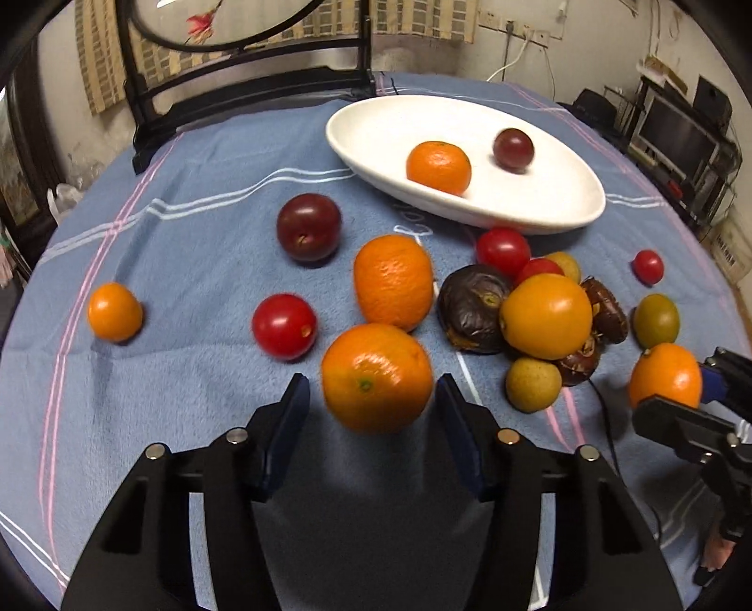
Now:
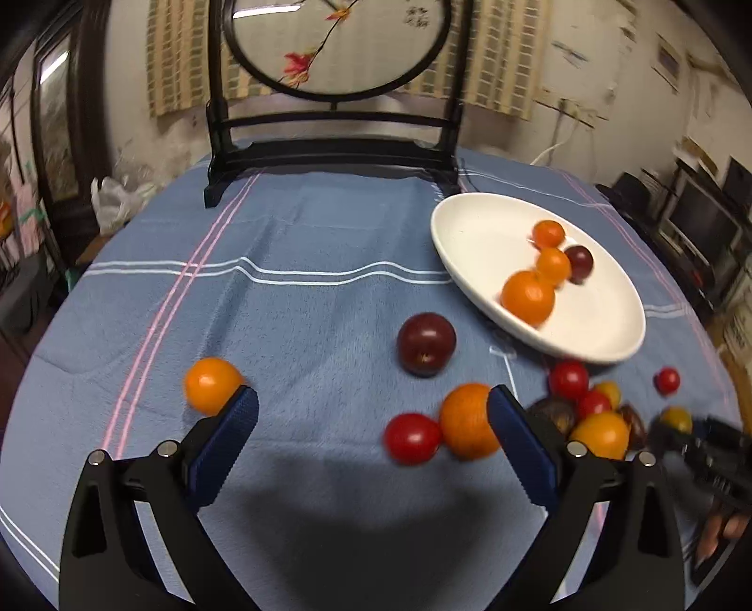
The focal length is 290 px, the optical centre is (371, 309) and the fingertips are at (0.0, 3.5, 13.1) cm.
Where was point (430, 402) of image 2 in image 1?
[318, 289]
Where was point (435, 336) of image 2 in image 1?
[311, 212]
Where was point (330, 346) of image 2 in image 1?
[218, 254]
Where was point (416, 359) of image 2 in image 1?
[294, 243]
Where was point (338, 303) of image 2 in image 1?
[234, 216]
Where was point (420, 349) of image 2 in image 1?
[296, 231]
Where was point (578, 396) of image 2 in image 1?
[515, 266]
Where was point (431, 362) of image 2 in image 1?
[311, 242]
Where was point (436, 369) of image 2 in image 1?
[322, 252]
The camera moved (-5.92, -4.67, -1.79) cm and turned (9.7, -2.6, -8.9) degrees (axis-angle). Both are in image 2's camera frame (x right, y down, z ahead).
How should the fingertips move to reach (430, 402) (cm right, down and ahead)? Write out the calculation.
Same point in image 1: (318, 289)
Lens distortion: small
Without the rotation = (318, 289) rotated by (-9.7, 2.6, 8.9) degrees = (331, 331)
Disparity in x = 331 - 430 = -99 px
Pixels from centre = 331 - 371 = -40 px
Depth = (focal length * move right - pixels from centre * move ahead) / disparity = (290 * (-5.92) - (-40) * (-1.79)) / (-99) = (-1716.8 - 71.6) / (-99) = -1788.4 / (-99) = 18.1 cm
Right of the camera ~ 3.9 cm
Down from the camera ~ 6.1 cm
From the fingertips = (right, down, depth) - fingertips = (3.9, 6.1, 18.1) - (0.0, 3.5, 13.1) = (3.9, 2.6, 5.0) cm
Between the fingers? no
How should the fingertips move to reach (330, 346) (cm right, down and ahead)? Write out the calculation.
Same point in image 1: (218, 254)
Lens distortion: too large to triangulate
Depth by eye ~ 19.4 cm
Right of the camera = (x - centre x) * depth / focal length = (330 - 371) * 19.4 / 290 = -2.7 cm
Down from the camera = (y - centre y) * depth / focal length = (346 - 309) * 19.4 / 290 = 2.5 cm
From the fingertips = (right, down, depth) - fingertips = (-2.7, 2.5, 19.4) - (0.0, 3.5, 13.1) = (-2.7, -1.0, 6.3) cm
Between the fingers? no
